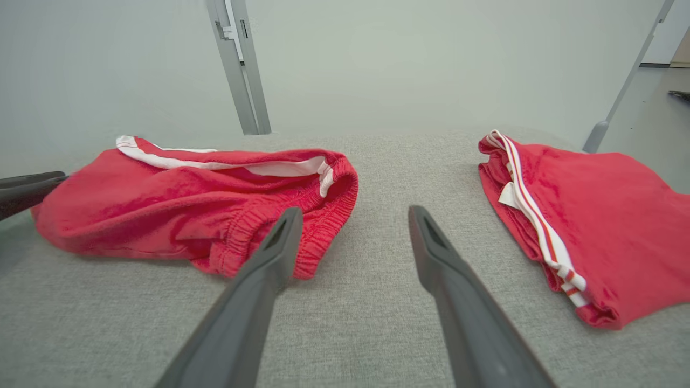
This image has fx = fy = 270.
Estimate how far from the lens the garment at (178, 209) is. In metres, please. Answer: roughly 0.181 m
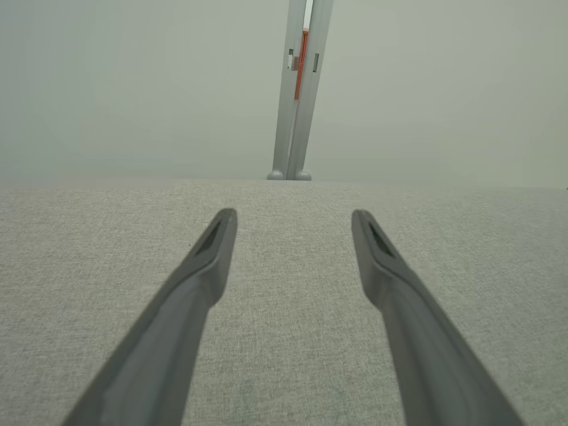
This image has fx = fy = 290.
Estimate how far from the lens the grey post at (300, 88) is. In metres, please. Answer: roughly 0.594 m
